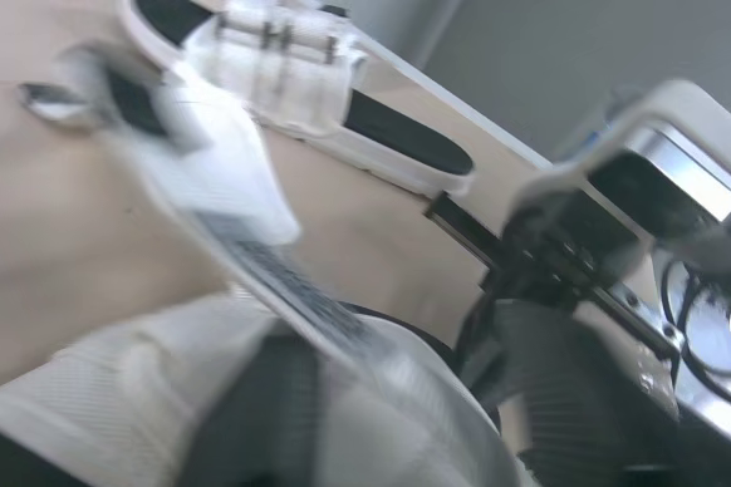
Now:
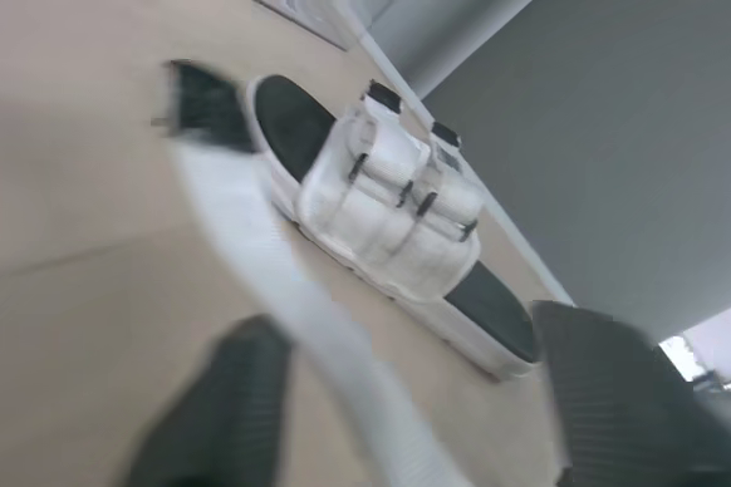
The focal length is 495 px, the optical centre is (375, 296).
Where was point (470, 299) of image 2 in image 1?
[379, 129]
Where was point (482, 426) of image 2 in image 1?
[407, 225]
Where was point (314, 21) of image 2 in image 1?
out of view
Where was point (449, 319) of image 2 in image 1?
[359, 147]
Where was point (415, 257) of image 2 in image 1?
[299, 90]
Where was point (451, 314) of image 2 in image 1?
[358, 141]
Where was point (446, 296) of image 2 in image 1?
[345, 124]
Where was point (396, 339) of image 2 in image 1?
[304, 165]
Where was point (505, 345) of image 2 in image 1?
[421, 160]
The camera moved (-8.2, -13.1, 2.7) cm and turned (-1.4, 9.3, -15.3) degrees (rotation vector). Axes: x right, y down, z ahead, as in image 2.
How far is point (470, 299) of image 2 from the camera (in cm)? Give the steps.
In image 1: (379, 129)
Lens distortion: small
With the camera's turn undone = (379, 129) rotated by (1.4, -9.3, 15.3) degrees = (345, 111)
Parallax in y = 111 - 299 = -188 px
Pixels from centre = 111 - 296 = -185 px
Depth = (focal length * move down - pixels from centre * move ahead) / parallax = (495 * (-13.1) - (-185) * 2.7) / (-188) = (-6484.5 - (-499.5)) / (-188) = -5985 / (-188) = 31.8 cm
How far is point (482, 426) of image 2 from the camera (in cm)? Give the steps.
In image 1: (407, 225)
Lens distortion: small
With the camera's turn undone = (407, 225) rotated by (1.4, -9.3, 15.3) degrees = (347, 213)
Parallax in y = 213 - 426 = -213 px
Pixels from centre = 213 - 296 = -83 px
Depth = (focal length * move down - pixels from centre * move ahead) / parallax = (495 * (-13.1) - (-83) * 2.7) / (-213) = (-6484.5 - (-224.1)) / (-213) = -6260.4 / (-213) = 29.4 cm
